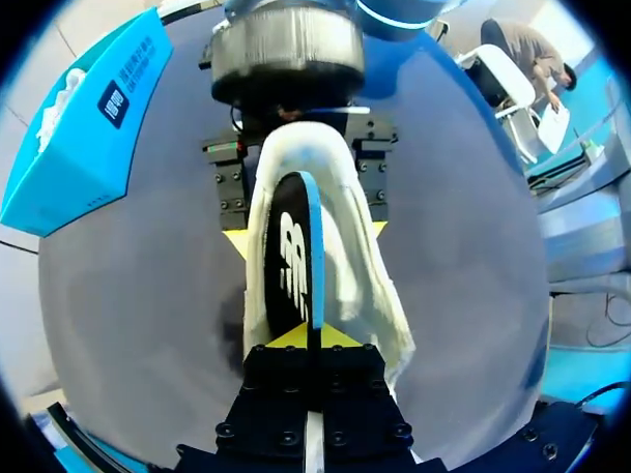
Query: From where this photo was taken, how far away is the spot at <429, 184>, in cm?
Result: 23
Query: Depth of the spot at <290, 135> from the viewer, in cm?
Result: 9
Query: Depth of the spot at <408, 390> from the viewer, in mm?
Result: 178
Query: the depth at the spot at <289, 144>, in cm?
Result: 9
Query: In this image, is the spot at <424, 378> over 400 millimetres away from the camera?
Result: no
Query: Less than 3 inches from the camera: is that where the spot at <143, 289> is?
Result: no
